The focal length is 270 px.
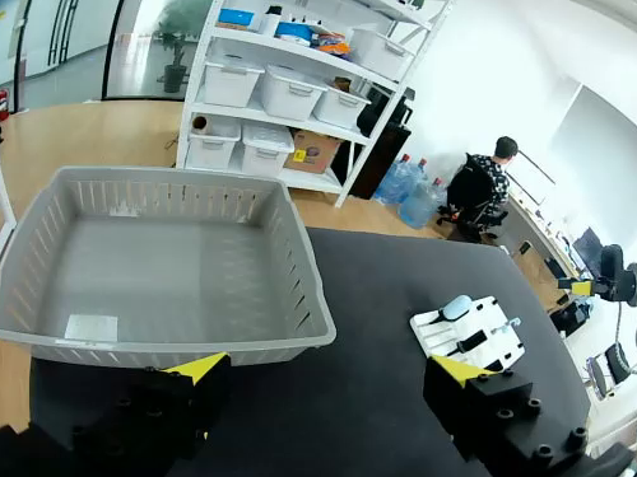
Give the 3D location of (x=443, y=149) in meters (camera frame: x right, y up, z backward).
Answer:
(1.221, 0.901, -2.342)

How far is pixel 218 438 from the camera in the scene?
0.178 meters

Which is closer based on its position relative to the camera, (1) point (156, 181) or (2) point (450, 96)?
(1) point (156, 181)

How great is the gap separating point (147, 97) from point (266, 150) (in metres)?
2.212

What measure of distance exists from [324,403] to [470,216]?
2317 mm

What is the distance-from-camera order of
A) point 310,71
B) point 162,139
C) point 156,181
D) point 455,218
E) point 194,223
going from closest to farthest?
point 156,181, point 194,223, point 310,71, point 162,139, point 455,218

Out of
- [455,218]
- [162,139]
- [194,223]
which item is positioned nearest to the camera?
[194,223]

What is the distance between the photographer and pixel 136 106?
2178 mm

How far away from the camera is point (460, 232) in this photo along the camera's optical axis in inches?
82.90

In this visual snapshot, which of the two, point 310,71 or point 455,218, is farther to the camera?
point 455,218

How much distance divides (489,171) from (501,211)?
0.449 metres

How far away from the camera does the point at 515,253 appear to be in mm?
1384

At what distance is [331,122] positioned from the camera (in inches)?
61.36

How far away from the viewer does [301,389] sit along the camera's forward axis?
0.245m

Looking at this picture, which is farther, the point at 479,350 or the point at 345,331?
the point at 479,350

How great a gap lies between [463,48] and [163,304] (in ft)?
8.394

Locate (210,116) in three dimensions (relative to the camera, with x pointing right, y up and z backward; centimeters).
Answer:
(-66.1, 76.1, -143.9)

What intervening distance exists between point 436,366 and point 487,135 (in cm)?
300.3

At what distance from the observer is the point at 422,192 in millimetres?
2061

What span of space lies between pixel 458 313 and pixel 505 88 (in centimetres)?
274.4

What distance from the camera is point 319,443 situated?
0.206 meters

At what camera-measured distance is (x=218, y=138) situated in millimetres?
1345

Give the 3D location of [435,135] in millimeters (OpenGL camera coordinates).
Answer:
(1072, 984, -2212)
